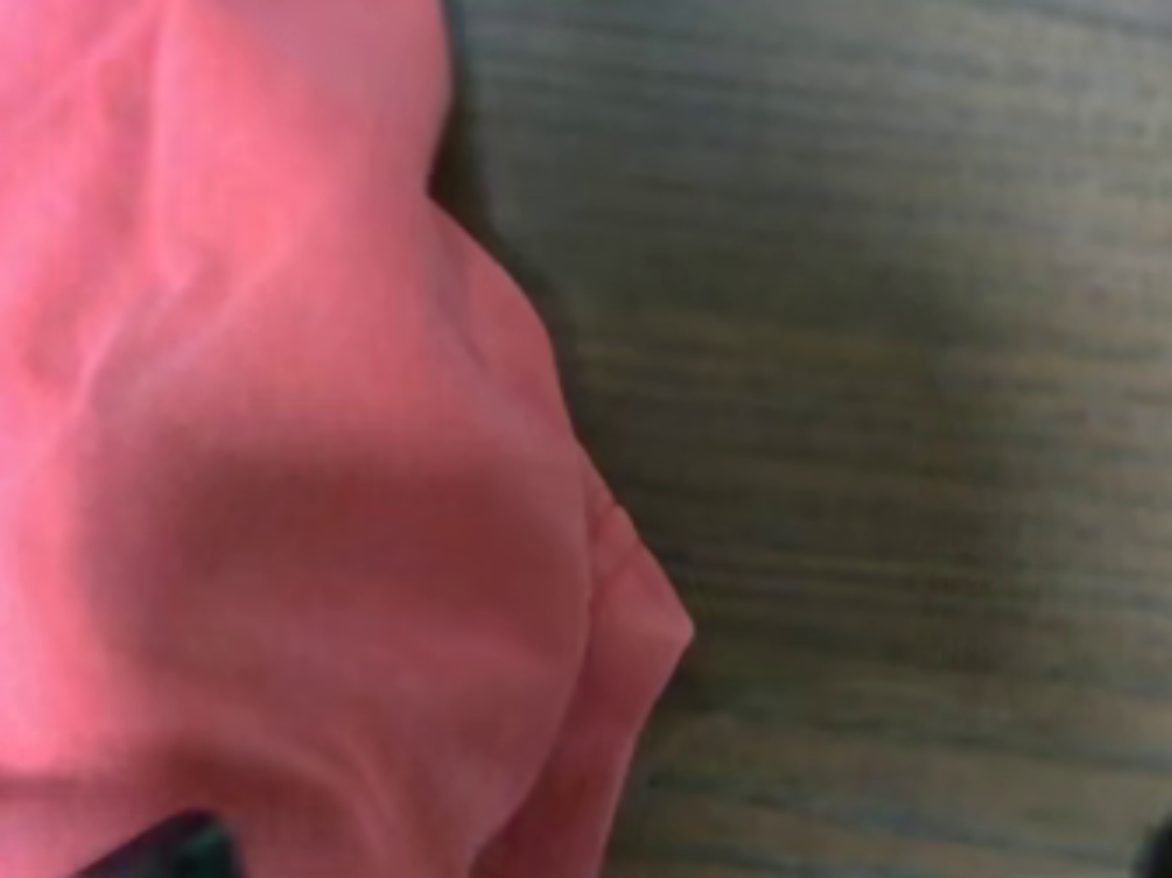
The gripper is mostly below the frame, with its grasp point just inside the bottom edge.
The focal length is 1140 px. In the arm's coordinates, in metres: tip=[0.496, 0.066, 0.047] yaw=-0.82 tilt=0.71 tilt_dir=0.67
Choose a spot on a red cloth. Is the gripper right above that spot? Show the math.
Red cloth: at (103, 529)
Spot straight below the gripper: (661, 829)
Error right in the picture: about -0.063 m
Error up in the picture: about 0.033 m
Picture right, in the arm's axes = (cos(yaw), sin(yaw)) = (cos(-0.82), sin(-0.82)) = (0.682, -0.731)
Picture up, in the arm's axes = (-sin(yaw), cos(yaw)) = (0.731, 0.682)
Move = error right * picture right + error up * picture up = -0.063 * (0.682, -0.731) + 0.033 * (0.731, 0.682) = (-0.019, 0.069) m
Goal = tip + move = (0.496, 0.066) + (-0.019, 0.069) = (0.477, 0.135) m
Length of the move = sqrt((-0.019)^2 + 0.069^2) = 0.072 m
Lined up (within 0.02 m)? 0.072 >= 0.02, so no
